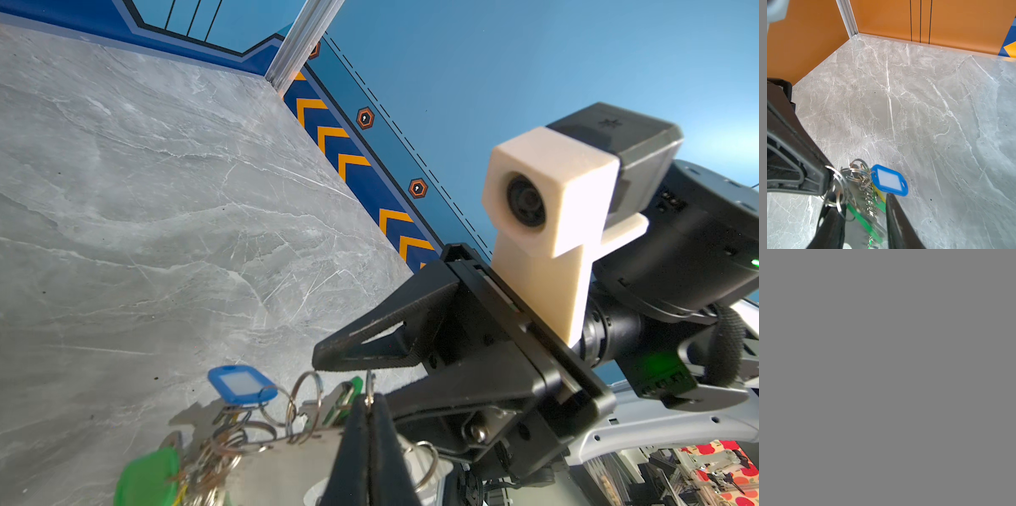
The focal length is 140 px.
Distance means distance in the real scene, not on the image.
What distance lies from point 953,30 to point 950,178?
413mm

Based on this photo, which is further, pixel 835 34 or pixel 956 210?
pixel 835 34

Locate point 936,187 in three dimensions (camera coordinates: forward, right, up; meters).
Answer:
(0.265, 0.073, -0.103)

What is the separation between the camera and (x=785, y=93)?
119 mm

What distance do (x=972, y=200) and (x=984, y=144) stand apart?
98mm

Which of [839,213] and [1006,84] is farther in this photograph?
[1006,84]

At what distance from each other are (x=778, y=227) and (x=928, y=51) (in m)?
0.59

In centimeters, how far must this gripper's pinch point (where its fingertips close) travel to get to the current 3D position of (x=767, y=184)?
6.1

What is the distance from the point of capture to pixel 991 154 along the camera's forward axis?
0.28m

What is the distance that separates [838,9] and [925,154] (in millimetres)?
703

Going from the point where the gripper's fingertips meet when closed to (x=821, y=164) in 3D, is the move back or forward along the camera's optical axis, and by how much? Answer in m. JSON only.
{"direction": "back", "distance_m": 0.024}

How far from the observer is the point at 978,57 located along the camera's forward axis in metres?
0.42

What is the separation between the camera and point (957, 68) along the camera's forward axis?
41.5 cm

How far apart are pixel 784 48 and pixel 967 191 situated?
2.324ft

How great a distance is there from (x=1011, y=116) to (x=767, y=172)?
0.39 meters

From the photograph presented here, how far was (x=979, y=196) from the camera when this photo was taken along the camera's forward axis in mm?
253

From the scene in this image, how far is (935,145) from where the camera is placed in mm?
307

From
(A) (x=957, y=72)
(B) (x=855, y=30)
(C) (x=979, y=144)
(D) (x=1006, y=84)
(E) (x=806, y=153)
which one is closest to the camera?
(E) (x=806, y=153)

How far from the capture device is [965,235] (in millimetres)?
229

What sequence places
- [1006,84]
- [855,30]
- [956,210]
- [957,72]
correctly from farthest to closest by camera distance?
[855,30] → [957,72] → [1006,84] → [956,210]

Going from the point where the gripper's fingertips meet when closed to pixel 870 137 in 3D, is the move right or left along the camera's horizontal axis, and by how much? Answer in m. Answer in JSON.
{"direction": "left", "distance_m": 0.035}

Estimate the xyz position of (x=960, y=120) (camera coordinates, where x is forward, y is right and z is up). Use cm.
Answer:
(32.9, 14.0, 0.8)

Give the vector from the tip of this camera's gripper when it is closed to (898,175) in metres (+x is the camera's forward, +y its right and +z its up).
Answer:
(0.056, 0.025, -0.001)

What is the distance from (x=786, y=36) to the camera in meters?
0.47

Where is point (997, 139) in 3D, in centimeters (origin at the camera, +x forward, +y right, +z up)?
(29.9, 18.8, -2.5)

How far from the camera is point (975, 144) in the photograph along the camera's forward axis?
298 mm
